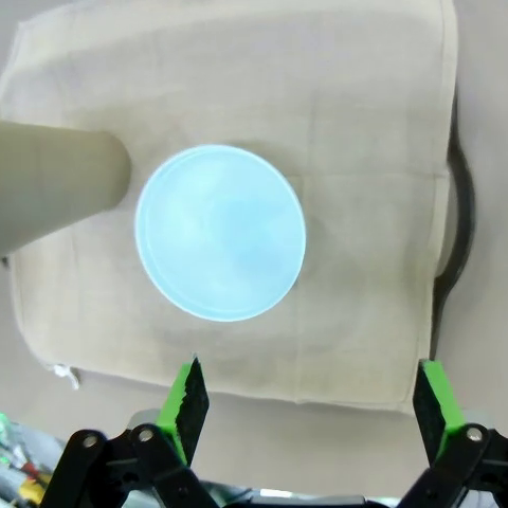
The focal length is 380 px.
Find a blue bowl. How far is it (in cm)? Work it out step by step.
Position in the image: (221, 234)
Endpoints: (220, 145), (220, 321)
Size in pixels = 321 − 145 = 176 px
True size ≈ 11.4 cm
Distance from the camera = focal length × true size / size in pixels = 380 × 11.4 / 176 = 24.6 cm
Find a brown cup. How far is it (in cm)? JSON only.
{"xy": [36, 191], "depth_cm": 17.1}
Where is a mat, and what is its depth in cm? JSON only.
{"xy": [375, 139], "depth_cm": 25.7}
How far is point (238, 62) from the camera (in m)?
0.25
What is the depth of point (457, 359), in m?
0.30
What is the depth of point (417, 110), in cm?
24.4
